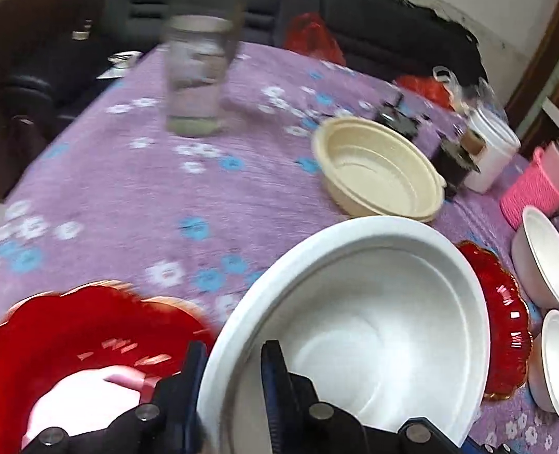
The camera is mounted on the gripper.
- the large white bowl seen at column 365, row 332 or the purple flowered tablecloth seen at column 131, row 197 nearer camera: the large white bowl
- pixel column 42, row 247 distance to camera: 207 mm
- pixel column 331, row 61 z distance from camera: 867 mm
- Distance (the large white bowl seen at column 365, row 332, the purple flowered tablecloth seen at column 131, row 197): 225 mm
